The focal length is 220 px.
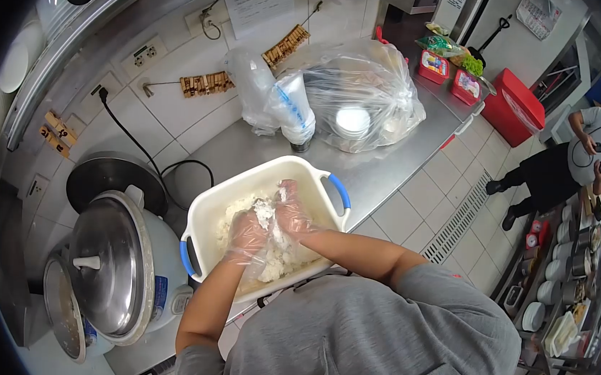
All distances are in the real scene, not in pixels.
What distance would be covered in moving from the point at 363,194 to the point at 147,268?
2.221 feet

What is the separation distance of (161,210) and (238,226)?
0.47 meters

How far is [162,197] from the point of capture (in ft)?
2.29

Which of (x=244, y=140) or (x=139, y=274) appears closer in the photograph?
(x=139, y=274)

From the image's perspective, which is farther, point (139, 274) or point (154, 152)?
point (154, 152)

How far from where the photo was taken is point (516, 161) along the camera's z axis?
4.347 feet

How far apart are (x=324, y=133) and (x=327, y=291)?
22.04 inches

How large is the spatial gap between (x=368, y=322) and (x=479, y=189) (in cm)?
197.6

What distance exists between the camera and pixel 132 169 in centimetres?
71.2

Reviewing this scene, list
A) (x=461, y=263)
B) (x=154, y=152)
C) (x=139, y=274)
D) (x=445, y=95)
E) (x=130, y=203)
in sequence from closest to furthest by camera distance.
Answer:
1. (x=139, y=274)
2. (x=130, y=203)
3. (x=154, y=152)
4. (x=445, y=95)
5. (x=461, y=263)

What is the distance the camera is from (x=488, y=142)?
5.450 feet

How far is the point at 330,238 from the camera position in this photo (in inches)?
16.98

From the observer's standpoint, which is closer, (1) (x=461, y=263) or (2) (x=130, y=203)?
(2) (x=130, y=203)

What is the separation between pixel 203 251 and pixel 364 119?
615mm

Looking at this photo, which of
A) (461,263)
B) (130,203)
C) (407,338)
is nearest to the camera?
(407,338)

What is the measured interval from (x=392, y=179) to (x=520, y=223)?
179.1 centimetres

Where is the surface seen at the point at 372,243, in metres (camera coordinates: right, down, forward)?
(0.133, 0.104, 0.389)

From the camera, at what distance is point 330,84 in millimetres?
596

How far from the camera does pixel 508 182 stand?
4.316ft

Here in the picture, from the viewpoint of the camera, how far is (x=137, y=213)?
45.7cm

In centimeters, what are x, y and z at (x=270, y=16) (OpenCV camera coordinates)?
(-10.0, -51.5, 51.3)

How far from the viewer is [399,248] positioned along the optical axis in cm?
36.3

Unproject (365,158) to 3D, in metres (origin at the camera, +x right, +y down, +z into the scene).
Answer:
(0.256, -0.117, 0.841)
